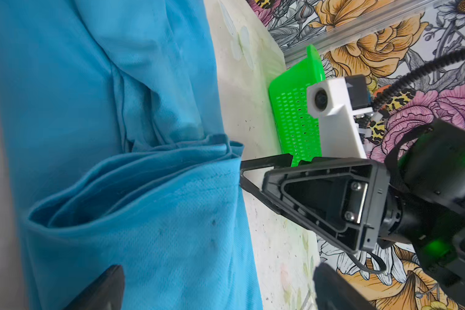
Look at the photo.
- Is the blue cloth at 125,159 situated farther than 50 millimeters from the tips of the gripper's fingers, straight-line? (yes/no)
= yes
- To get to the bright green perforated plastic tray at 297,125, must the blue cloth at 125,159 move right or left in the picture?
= right
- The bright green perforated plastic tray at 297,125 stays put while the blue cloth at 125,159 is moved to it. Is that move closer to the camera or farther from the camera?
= farther
